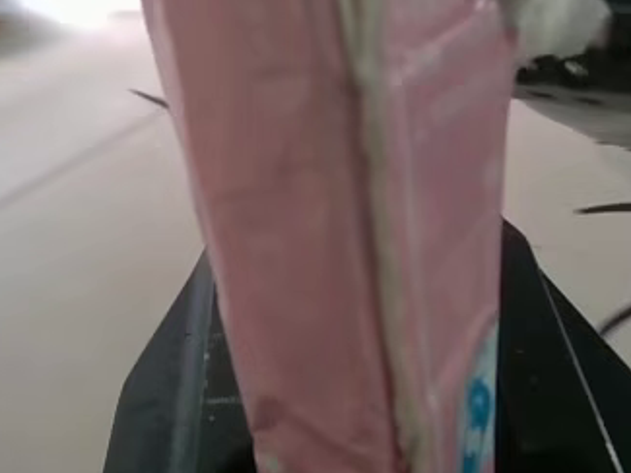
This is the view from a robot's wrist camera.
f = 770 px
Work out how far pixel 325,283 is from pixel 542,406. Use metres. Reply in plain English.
roughly 0.025 meters
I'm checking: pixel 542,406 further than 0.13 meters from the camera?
no
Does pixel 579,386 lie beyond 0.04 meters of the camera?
yes
